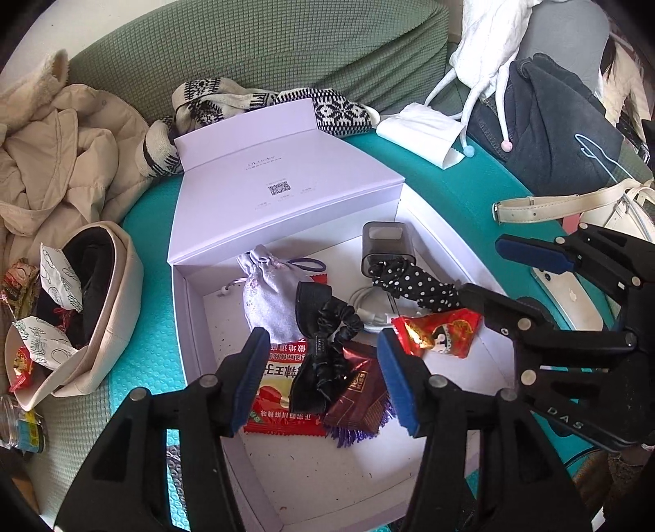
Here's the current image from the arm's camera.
### For this image, is the surface at column 324, row 377 less than 6.8 cm away from the camera?
no

### how far away is the surface at column 404, row 163 from the camera in this shot
Reply in plain English.
The surface at column 404, row 163 appears at a camera distance of 34.2 cm.

### distance the surface at column 509, row 176 and the surface at column 333, row 346
Reply in plain English.
The distance separating the surface at column 509, row 176 and the surface at column 333, row 346 is roughly 41.1 cm.

### Going by depth from the camera, is the surface at column 143, row 302 the nearer one relative to the surface at column 333, row 346?
no

### Could you estimate how far the surface at column 509, row 176 is from the camera? Reply in plain English.
The camera's distance to the surface at column 509, row 176 comes out to 32.8 cm.

### is the surface at column 506, row 366 more distant from the lens than the surface at column 335, row 49
no

### I need the actual distance from the surface at column 143, row 302 to the surface at column 335, row 49, not the on-screen one. Reply in plain English.
The Euclidean distance from the surface at column 143, row 302 to the surface at column 335, row 49 measures 52.4 cm.

